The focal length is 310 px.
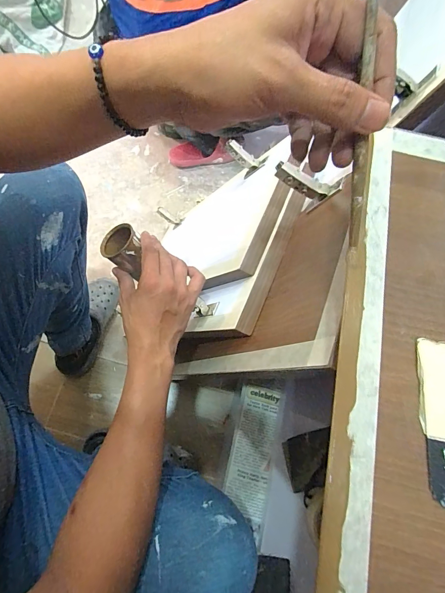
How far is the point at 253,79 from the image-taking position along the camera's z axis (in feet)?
0.580

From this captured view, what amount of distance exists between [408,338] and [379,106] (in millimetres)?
143

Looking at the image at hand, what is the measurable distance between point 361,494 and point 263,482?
0.332m

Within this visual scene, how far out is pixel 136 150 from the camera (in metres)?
1.091

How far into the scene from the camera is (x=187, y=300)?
39.1cm

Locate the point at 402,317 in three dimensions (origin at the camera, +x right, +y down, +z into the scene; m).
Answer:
(0.120, 0.015, 0.224)

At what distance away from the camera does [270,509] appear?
452 mm

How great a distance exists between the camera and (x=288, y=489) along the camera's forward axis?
45.7 centimetres

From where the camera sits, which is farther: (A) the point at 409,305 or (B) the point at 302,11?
(A) the point at 409,305

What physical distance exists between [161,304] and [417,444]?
26.6 cm

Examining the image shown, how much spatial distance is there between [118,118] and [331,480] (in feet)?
0.931

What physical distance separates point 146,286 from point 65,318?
34.7 centimetres

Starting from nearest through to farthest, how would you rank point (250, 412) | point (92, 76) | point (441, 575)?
point (441, 575), point (92, 76), point (250, 412)

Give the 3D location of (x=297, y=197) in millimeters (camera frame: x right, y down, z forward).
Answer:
(104, -141, 464)

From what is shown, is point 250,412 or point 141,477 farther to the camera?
point 250,412

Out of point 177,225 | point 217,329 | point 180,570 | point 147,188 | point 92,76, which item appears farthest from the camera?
point 147,188

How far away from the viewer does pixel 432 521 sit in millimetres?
181

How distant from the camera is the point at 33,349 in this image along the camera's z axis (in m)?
0.491

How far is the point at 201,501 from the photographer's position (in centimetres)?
35.1

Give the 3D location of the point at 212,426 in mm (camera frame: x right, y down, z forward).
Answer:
(-29, 331, 792)

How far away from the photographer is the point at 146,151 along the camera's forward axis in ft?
3.571

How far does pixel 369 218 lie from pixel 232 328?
200mm

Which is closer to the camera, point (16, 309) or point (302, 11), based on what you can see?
point (302, 11)
